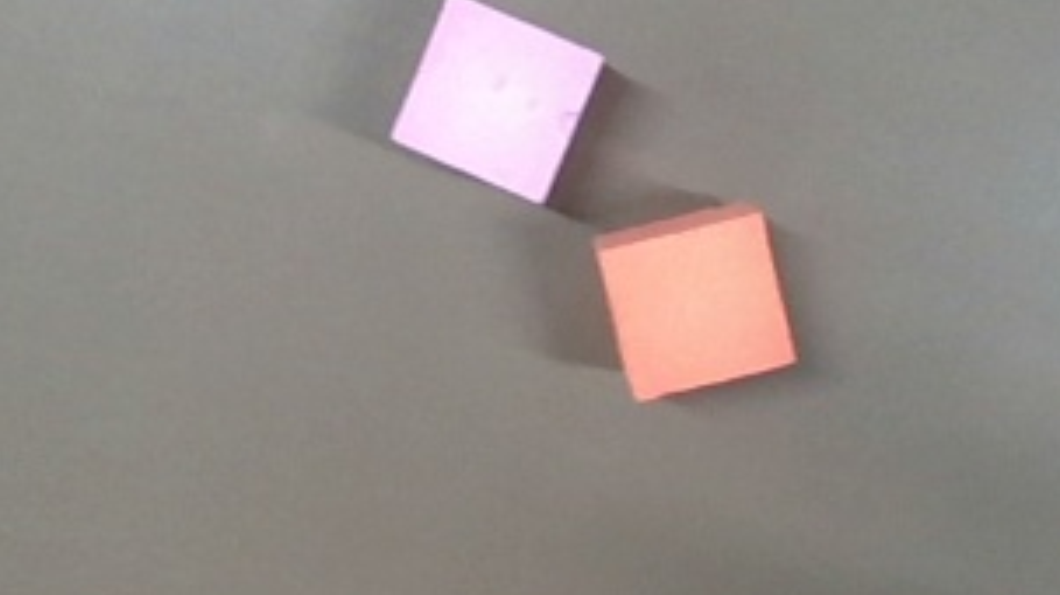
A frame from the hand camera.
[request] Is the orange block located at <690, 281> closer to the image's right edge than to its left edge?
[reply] yes
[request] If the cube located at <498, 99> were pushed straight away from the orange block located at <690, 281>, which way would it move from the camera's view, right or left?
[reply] left
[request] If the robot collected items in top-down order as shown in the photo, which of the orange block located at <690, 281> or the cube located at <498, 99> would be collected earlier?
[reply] the cube
